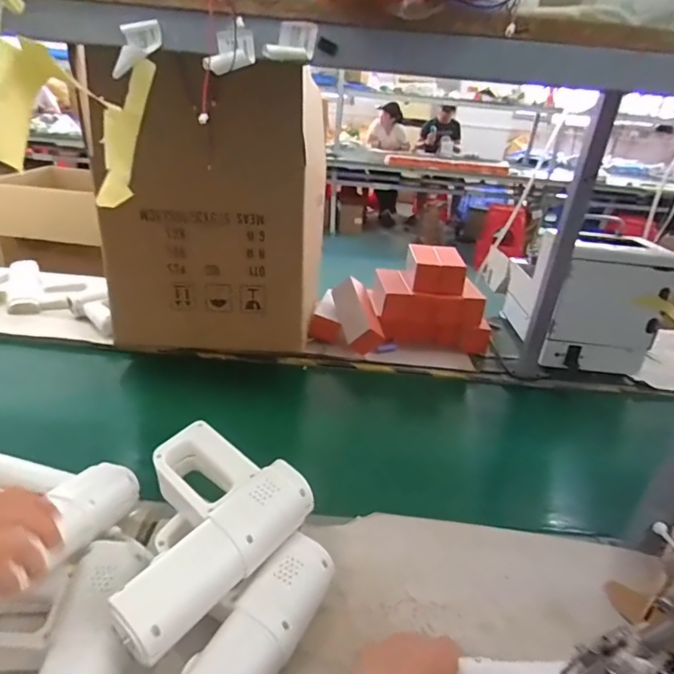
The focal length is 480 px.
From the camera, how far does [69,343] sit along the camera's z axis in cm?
96.3

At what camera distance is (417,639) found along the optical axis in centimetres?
43.2

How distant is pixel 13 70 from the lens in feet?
1.216

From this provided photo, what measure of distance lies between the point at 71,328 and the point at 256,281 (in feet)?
1.511

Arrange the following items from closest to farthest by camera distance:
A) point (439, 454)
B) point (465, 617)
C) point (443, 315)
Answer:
point (465, 617), point (443, 315), point (439, 454)

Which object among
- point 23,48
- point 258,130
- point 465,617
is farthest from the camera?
point 258,130

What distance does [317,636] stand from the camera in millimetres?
490

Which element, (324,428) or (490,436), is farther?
(324,428)

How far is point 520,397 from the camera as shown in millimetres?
1023

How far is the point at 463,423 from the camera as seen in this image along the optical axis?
3.614 feet

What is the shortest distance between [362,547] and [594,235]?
87.7cm

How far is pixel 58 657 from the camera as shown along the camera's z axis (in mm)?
395

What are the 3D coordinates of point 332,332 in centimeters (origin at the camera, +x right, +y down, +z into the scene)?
(-1.0, -1.0, 105.4)

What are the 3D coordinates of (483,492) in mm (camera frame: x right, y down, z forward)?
(366, 388, 1183)

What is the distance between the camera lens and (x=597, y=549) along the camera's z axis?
0.608 meters

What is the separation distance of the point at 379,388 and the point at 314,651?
0.714 m

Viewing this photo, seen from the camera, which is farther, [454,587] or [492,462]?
[492,462]

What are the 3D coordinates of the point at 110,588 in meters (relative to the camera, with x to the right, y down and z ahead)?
(-0.218, 0.241, 0.456)

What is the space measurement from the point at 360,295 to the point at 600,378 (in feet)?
1.850

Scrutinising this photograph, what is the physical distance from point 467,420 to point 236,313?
580 millimetres

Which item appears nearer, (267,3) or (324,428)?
(267,3)

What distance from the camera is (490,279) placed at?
1.467 m

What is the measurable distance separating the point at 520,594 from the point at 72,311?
1.013 meters
